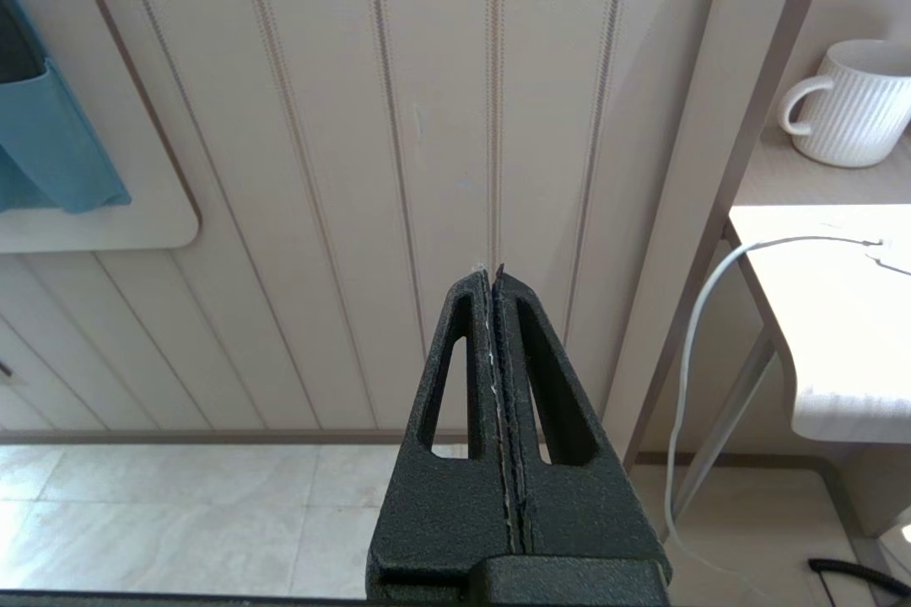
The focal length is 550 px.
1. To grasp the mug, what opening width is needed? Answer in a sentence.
It measures about 9 centimetres.
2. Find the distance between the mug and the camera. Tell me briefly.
Depth: 49 centimetres.
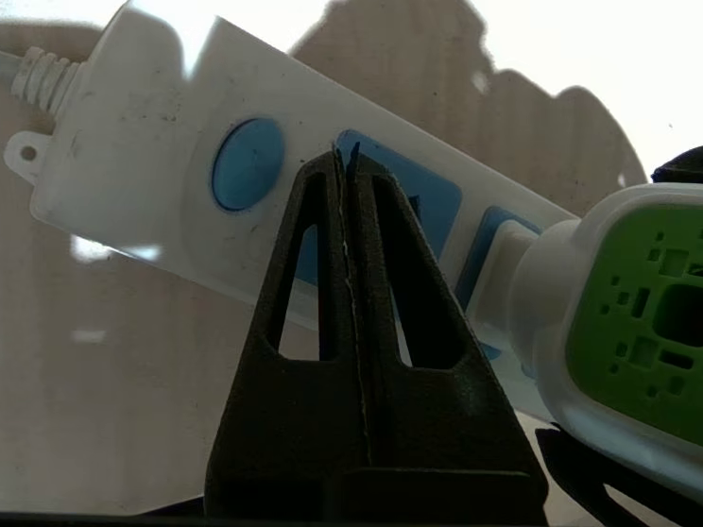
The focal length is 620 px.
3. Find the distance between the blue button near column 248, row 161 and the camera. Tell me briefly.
Depth: 15 centimetres.
